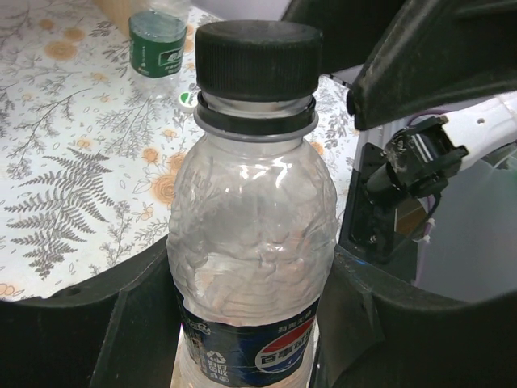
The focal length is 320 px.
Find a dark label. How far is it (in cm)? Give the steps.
Position in the image: (157, 60)
Edge pixels: (130, 49), (182, 55)
Apparent span = sqrt((182 - 130)^2 + (55 - 49)^2) = 52 px
Actual span ≈ 6.3 cm
Distance = focal length * actual span / apparent span = 320 * 6.3 / 52 = 38.8 cm
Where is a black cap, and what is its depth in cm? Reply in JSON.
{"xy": [255, 61], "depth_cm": 6.2}
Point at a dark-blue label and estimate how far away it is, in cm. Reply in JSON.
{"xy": [250, 356], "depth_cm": 9.5}
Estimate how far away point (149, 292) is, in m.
0.088
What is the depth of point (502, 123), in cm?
35.5
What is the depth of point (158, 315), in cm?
9.6
